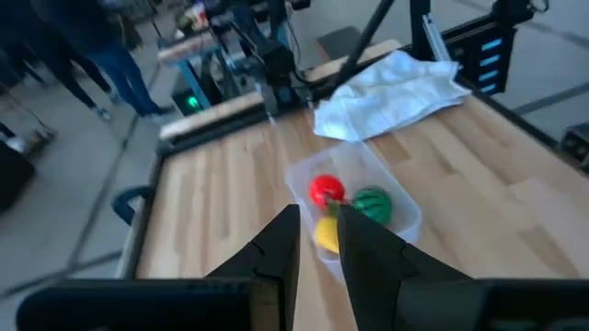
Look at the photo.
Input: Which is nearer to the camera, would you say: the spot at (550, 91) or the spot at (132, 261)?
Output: the spot at (132, 261)
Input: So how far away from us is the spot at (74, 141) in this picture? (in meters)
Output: 3.6 m
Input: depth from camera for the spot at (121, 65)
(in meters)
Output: 2.8 m
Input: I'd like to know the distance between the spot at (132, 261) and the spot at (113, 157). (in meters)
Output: 2.9 m
